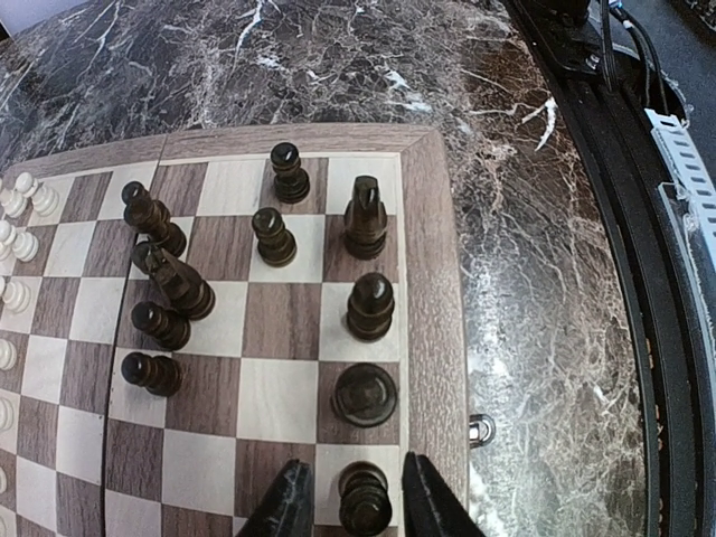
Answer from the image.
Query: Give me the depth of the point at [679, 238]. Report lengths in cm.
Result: 17.4 centimeters
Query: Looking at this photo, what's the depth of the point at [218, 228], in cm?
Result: 16.0 centimeters
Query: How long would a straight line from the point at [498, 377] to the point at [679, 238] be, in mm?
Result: 154 millimeters
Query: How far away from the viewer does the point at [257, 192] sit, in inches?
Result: 6.5 inches
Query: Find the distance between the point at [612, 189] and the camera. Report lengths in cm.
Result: 19.2 centimeters
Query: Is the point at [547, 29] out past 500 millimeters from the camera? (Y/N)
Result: N
